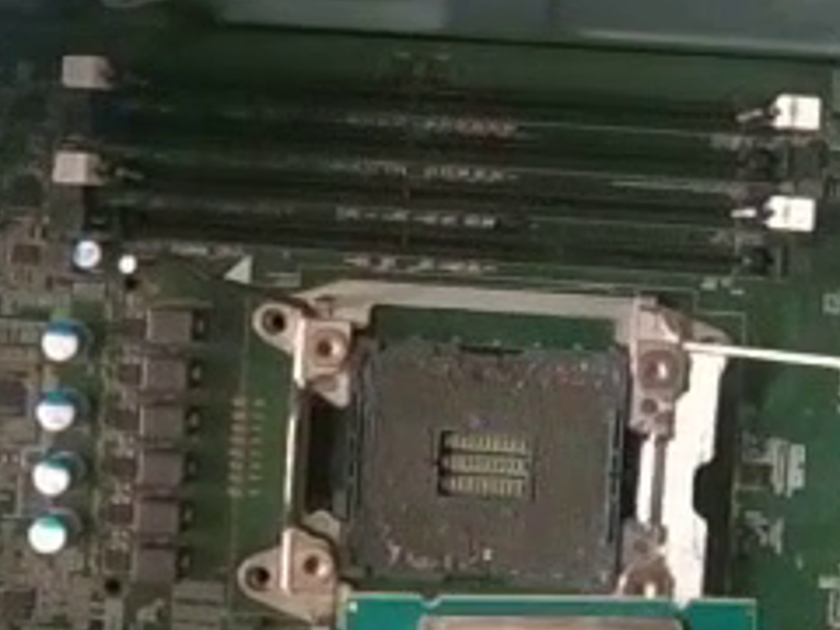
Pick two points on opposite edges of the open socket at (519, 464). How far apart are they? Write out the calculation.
Physical size ≈ 8.6 cm
Edge pixels: (291, 451), (693, 474)
Size in pixels = √((693 − 291)² + (474 − 451)²) = 403 px
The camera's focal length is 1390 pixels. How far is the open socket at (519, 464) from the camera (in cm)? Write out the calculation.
Distance = focal length × physical size / size in pixels = 1390 × 8.6 / 403 = 29.7 cm
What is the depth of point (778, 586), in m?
0.30
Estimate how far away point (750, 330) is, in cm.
30.0
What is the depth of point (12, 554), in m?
0.30
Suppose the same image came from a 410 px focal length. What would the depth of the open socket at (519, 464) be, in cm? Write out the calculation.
Distance = focal length × physical size / size in pixels = 410 × 8.6 / 403 = 8.7 cm
